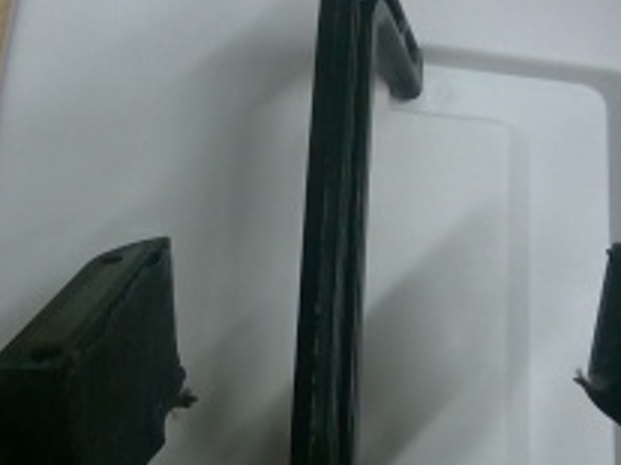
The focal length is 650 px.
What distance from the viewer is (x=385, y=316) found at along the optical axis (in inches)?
5.47

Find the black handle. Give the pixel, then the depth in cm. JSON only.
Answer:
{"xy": [343, 277], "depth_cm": 9.4}

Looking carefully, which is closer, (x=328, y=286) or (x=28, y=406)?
(x=28, y=406)

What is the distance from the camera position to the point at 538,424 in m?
0.137

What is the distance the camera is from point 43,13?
14.6 cm

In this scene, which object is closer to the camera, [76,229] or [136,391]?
[136,391]

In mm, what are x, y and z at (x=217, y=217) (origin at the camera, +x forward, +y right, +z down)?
(139, -20, -3)

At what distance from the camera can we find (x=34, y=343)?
0.070 m

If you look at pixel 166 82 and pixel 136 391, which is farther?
pixel 166 82

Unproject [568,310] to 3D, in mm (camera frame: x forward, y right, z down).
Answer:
(143, 58, 18)

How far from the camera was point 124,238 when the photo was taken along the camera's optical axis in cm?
12.8

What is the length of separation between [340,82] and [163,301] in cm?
3.9

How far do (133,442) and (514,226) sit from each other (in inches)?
3.89

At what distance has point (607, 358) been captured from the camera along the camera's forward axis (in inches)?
3.65

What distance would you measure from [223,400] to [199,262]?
0.029 metres

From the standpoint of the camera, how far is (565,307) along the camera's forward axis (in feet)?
0.471

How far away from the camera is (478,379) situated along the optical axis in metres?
0.138

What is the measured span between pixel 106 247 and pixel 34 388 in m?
0.064
